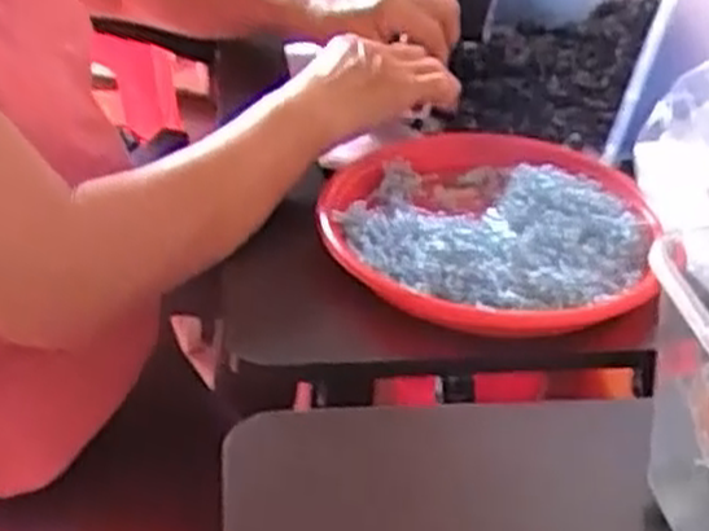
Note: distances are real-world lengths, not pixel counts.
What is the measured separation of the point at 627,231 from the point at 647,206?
0.113 feet

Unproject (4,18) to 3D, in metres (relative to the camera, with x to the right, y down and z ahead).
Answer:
(-0.261, -0.184, 0.749)

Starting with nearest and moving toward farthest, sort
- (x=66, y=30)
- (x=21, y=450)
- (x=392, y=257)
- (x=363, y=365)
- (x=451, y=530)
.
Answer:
(x=451, y=530) → (x=363, y=365) → (x=392, y=257) → (x=21, y=450) → (x=66, y=30)

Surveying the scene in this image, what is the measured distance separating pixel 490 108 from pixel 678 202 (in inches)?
8.16

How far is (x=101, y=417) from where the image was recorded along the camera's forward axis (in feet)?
2.347

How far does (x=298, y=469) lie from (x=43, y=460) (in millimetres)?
289

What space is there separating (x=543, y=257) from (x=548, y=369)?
8.1 centimetres

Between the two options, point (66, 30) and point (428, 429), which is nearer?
point (428, 429)

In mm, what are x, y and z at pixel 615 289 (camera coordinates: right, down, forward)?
(172, 16, 664)

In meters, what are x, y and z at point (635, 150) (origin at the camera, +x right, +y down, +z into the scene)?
(0.222, -0.091, 0.796)

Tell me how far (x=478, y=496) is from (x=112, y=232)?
1.006 ft

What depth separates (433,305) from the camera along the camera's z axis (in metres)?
0.624

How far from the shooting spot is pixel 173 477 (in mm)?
720

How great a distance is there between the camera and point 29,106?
747mm

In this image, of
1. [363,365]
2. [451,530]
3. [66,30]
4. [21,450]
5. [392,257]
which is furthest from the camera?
[66,30]

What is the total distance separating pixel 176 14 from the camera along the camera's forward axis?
105.4 centimetres

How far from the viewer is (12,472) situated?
0.756 m

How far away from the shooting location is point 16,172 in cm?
65.2

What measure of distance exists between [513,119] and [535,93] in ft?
0.171

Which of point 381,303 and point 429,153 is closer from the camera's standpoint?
point 381,303

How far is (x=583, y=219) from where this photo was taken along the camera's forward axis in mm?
713

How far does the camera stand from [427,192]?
2.633ft
